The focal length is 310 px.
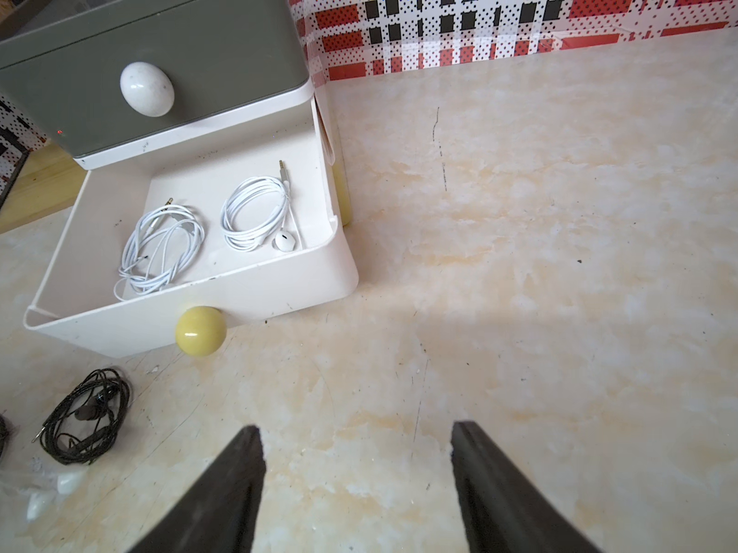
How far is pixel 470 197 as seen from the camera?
0.335 m

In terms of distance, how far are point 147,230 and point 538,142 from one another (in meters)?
0.414

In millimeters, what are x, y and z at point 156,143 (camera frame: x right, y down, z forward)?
(-166, -97, 232)

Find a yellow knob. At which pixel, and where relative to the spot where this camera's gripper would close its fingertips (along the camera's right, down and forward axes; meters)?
(200, 331), offset (-0.096, -0.019, 0.084)

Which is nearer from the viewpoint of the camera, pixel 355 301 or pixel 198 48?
pixel 198 48

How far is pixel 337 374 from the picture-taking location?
26.4 cm

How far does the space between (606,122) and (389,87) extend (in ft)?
0.927

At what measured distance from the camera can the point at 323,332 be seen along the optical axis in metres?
0.285

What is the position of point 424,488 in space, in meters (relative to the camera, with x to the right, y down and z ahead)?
(0.037, 0.135, 0.215)

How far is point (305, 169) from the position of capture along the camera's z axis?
10.99 inches

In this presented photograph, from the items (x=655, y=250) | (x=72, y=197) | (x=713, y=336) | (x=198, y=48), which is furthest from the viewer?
(x=72, y=197)

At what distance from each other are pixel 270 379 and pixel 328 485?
93mm

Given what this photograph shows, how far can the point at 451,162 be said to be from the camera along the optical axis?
1.203ft

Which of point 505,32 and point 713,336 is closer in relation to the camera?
point 713,336

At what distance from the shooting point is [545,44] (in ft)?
1.509

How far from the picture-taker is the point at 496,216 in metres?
0.318

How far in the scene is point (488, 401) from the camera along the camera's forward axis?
0.236 m

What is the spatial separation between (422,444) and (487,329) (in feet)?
0.327
